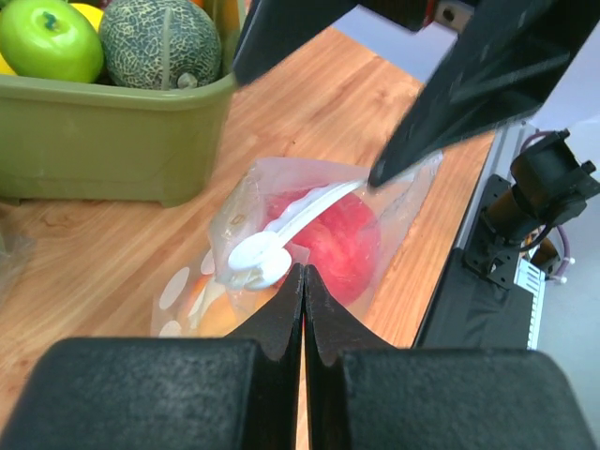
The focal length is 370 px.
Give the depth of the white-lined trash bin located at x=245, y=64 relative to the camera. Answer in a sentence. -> I don't see a white-lined trash bin.
